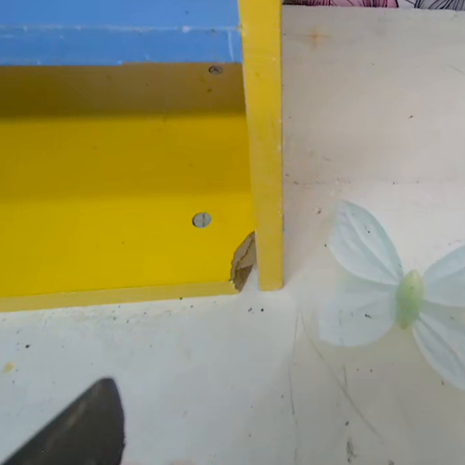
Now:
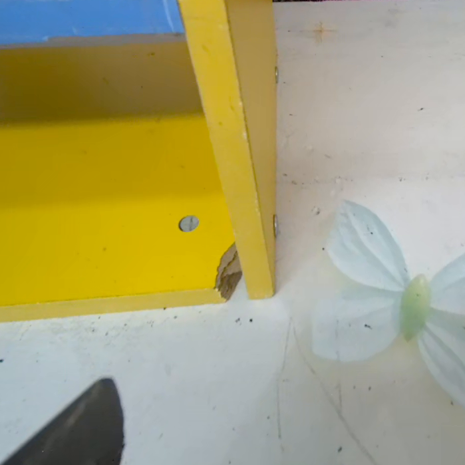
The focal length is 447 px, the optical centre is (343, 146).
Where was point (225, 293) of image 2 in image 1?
[238, 285]
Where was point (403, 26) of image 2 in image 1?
[392, 35]
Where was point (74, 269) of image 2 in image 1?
[94, 260]
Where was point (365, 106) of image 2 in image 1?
[359, 112]
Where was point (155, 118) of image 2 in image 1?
[163, 116]
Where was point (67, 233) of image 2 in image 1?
[85, 227]
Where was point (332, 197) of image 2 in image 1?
[332, 197]
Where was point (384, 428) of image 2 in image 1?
[385, 405]
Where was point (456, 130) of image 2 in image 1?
[442, 137]
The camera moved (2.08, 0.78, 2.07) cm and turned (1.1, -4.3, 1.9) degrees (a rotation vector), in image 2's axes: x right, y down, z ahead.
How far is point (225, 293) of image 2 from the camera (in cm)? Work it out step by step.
Same point in image 1: (238, 285)
Lens distortion: small, but non-square pixels can throw off triangulation
Depth by eye ≈ 20.8 cm
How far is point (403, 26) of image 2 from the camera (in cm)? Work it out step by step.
Same point in image 1: (392, 35)
Lens distortion: small, but non-square pixels can throw off triangulation
Depth by eye ≈ 38.7 cm
